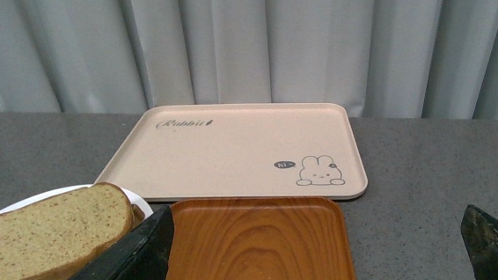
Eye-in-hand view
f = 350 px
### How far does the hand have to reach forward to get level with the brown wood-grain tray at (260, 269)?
About 17.0 centimetres.

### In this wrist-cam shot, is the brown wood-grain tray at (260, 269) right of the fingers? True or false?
False.

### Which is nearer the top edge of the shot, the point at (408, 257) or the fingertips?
The fingertips.

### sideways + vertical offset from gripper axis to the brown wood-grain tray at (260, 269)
3.1 centimetres to the left, 23.6 centimetres down.

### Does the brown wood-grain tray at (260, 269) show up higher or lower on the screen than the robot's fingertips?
Lower.

